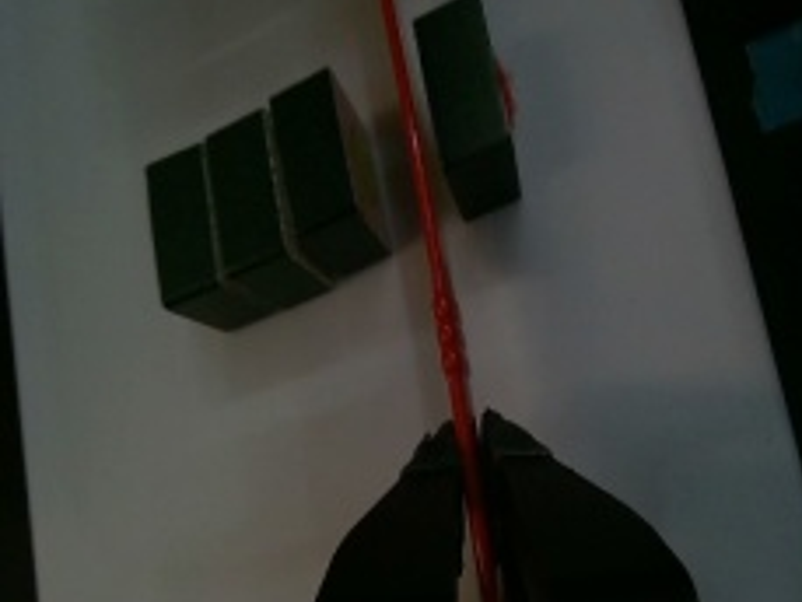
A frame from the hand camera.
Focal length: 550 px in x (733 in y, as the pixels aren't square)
Before I do anything, I need to know how wide the block at column 467, row 110 is. I need it in cm. Answer in a sentence.
The block at column 467, row 110 is approximately 2.0cm in width.

